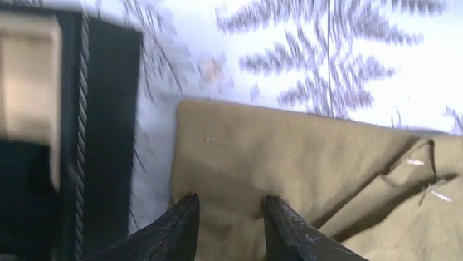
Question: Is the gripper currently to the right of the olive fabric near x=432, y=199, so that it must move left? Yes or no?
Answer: No.

